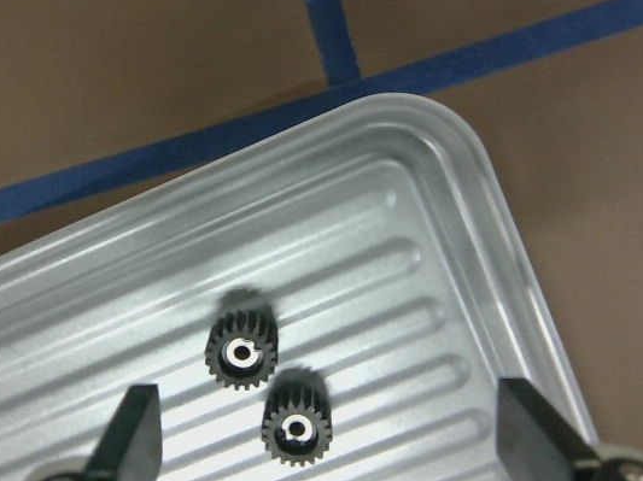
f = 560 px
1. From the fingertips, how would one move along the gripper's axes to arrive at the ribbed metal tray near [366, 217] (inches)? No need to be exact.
right by 1 inch, up by 2 inches and forward by 1 inch
